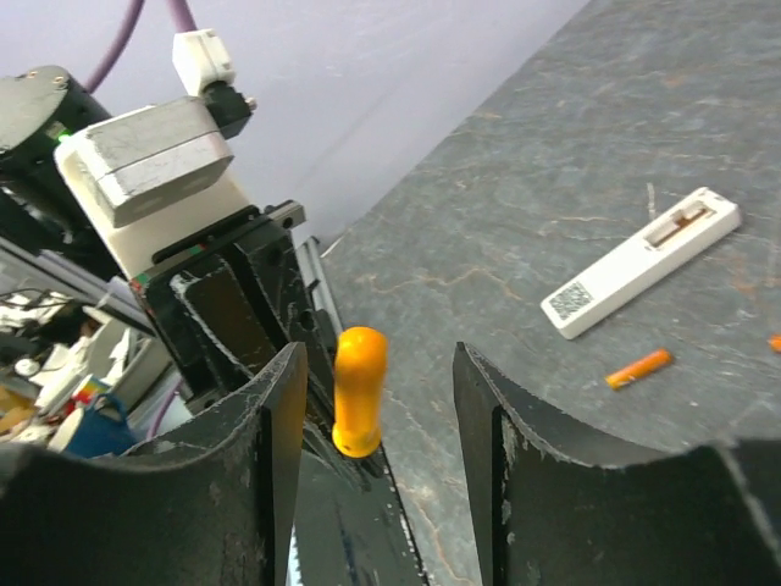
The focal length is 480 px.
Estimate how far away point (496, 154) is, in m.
0.591
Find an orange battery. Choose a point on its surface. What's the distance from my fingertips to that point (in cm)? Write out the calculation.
Where the fingertips would meet: pixel (381, 352), depth: about 14.9 cm
Orange battery: pixel (638, 368), depth: about 32.0 cm
Ahead = object depth - fingertip depth = 32.0 - 14.9 = 17.1 cm
Right of the fingertips: about 17.1 cm
Down from the fingertips: about 3.2 cm
Straight-line distance = sqrt(ahead^2 + right^2 + down^2) = sqrt(17.1^2 + 17.1^2 + 3.2^2) = 24.4 cm
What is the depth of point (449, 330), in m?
0.471
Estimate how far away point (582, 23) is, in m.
0.632
